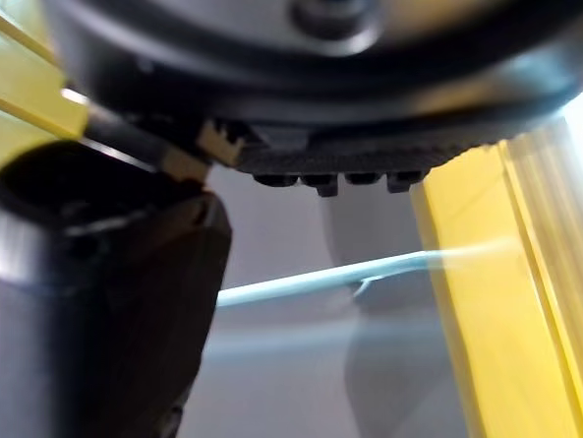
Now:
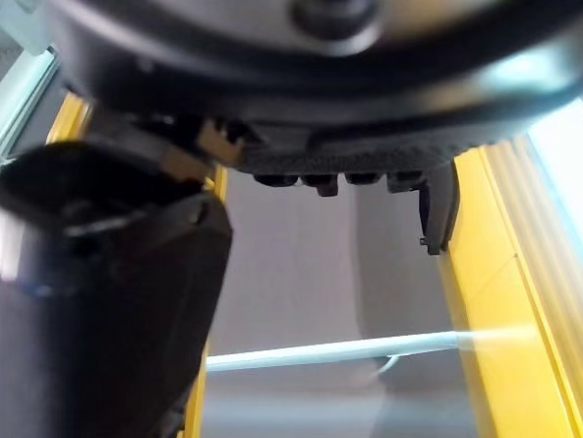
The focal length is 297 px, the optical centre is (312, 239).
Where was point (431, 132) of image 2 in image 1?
on the gripper
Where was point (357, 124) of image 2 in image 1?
on the gripper
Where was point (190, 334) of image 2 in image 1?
on the gripper
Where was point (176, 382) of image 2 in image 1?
on the gripper
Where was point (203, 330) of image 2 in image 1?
on the gripper
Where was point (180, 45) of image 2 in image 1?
on the gripper
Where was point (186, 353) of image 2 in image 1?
on the gripper
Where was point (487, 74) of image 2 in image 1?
moved
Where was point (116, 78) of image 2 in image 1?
on the gripper
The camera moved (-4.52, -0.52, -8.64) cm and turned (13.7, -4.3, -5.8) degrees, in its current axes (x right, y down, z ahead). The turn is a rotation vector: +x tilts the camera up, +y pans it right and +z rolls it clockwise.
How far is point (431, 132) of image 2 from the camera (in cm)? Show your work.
In image 1: it moves with the camera, so can't triangulate
Estimated depth ≈ 5.9 cm
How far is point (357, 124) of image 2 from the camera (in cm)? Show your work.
In image 1: it moves with the camera, so can't triangulate
Estimated depth ≈ 5.7 cm
